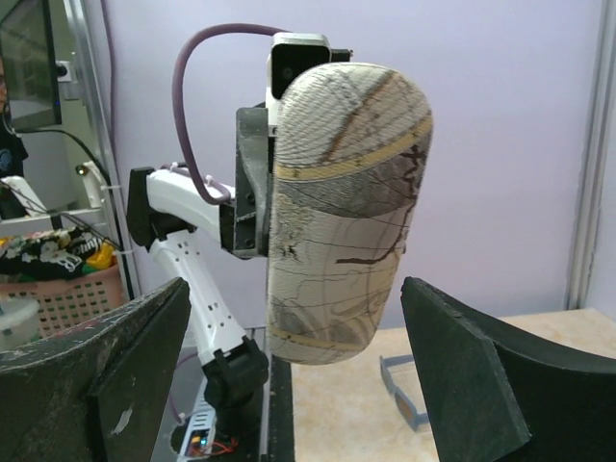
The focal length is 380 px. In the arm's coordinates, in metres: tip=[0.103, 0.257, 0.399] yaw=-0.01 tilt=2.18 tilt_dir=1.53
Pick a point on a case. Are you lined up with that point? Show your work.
Case: pixel (342, 202)
Going straight down, the gripper lands at: (298, 285)
Gap right in the picture ≈ 0.018 m
Gap up in the picture ≈ 0.003 m
Picture right, in the arm's axes = (cos(yaw), sin(yaw)) = (cos(-0.01), sin(-0.01)) = (1.000, -0.010)
Picture up, in the arm's axes = (-sin(yaw), cos(yaw)) = (0.010, 1.000)
Move = gap right × picture right + gap up × picture up = 0.018 × (1.000, -0.010) + 0.003 × (0.010, 1.000) = (0.018, 0.003) m
Target = tip + move = (0.103, 0.257) + (0.018, 0.003) = (0.121, 0.260) m
Distance to move = √(0.018² + 0.003²) = 0.018 m
Lined up (within 0.02 m)? 0.018 < 0.02, so yes
